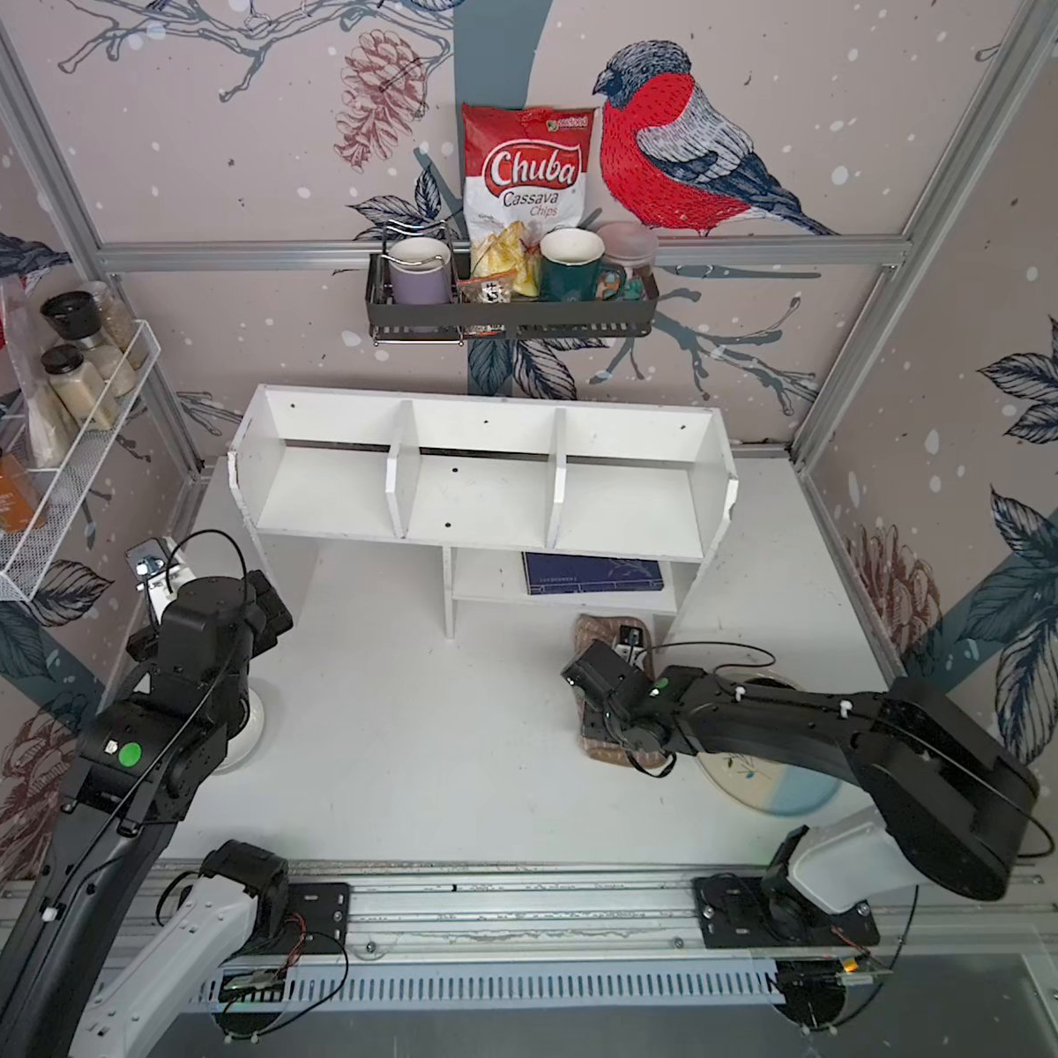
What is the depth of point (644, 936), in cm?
73.4
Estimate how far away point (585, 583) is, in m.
0.87
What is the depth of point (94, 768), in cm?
43.1
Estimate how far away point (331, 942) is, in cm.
72.5
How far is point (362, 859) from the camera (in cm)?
80.3
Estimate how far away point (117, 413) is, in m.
0.84
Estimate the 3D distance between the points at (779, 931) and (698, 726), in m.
0.32
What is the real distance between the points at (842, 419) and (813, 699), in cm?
81.4
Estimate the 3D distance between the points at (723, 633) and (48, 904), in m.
0.89
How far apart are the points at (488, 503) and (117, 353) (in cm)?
53.4
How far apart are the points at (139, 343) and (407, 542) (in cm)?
48.5
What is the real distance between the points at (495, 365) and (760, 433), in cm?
54.7
